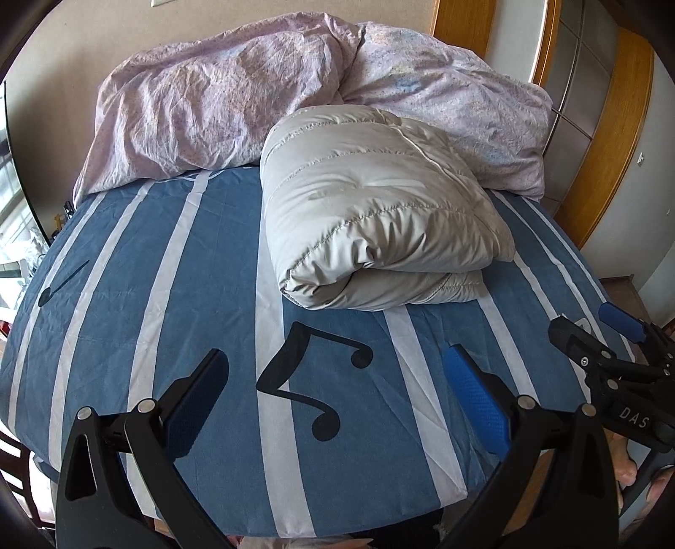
deeper of the surface at (498, 155) and the surface at (363, 205)	the surface at (498, 155)
the surface at (291, 265) z-depth	19.4 cm
the surface at (446, 336) depth estimate	25.7 cm
the surface at (463, 399) or the surface at (293, 55) farther away	the surface at (293, 55)
lens-to-surface at (478, 221) distance	23.0 cm
point-to-point distance the surface at (463, 399)–the surface at (446, 336)	18.4 cm
